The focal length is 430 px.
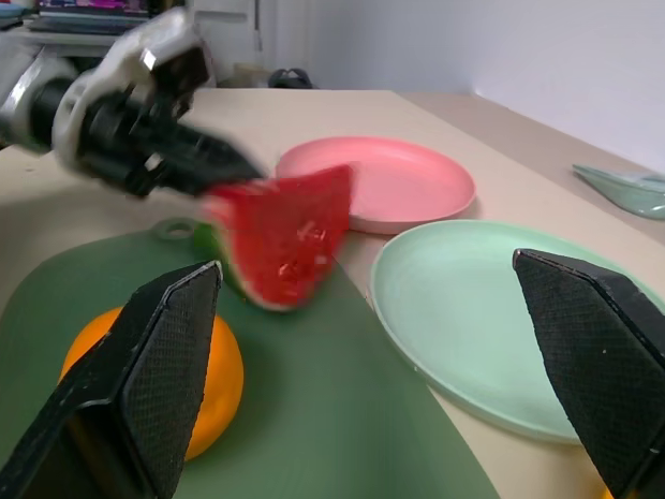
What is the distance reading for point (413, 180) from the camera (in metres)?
0.465

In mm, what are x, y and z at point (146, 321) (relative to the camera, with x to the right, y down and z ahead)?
(-30, 11, 67)

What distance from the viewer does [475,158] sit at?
565 mm

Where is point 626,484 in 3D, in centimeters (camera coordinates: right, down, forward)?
(4.5, 3.6, 6.5)

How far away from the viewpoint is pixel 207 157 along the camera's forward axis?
9.41 inches

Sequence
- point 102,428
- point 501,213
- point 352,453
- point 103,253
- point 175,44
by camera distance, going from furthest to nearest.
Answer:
point 501,213
point 103,253
point 175,44
point 352,453
point 102,428

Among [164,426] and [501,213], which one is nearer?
[164,426]

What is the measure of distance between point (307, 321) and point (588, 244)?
287mm

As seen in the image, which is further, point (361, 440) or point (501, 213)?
point (501, 213)

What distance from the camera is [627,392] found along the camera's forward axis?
0.065 meters

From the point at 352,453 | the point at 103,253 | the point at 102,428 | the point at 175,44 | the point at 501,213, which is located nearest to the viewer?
the point at 102,428

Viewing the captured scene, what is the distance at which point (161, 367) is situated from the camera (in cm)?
6.7

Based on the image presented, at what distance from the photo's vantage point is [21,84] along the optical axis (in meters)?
0.239

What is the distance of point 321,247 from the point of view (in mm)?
265

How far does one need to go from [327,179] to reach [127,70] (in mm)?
133

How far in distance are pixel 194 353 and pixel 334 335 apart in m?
0.182

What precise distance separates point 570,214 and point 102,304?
43.9 centimetres

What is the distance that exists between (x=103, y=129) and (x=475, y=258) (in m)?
0.278

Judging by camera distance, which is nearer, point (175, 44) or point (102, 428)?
point (102, 428)

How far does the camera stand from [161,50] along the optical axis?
0.239 m

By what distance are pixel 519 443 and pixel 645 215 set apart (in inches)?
14.98

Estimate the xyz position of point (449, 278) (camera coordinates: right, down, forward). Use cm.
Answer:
(8.7, 2.1, 31.7)

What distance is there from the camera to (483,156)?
1.877 feet
